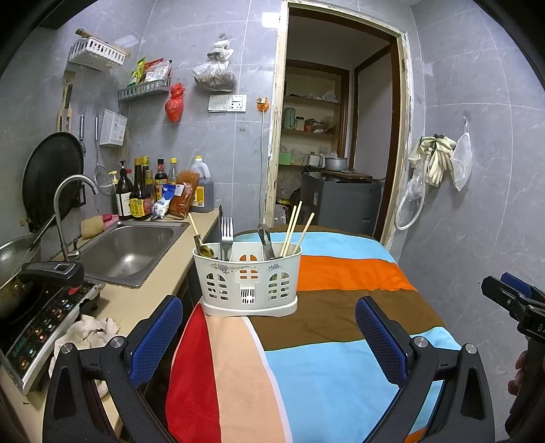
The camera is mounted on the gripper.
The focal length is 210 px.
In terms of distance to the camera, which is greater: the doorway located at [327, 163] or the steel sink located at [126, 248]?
That would be the doorway.

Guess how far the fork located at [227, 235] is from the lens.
Around 38.3 centimetres.

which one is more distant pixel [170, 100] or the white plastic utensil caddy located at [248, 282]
It's pixel [170, 100].

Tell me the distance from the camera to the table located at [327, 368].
Roughly 26.3 centimetres from the viewpoint.

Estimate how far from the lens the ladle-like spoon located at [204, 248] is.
I'd say 33.5 centimetres.

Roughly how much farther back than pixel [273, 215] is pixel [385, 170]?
About 30.2 centimetres further away.

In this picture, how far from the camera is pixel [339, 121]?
The depth is 193.6 centimetres.

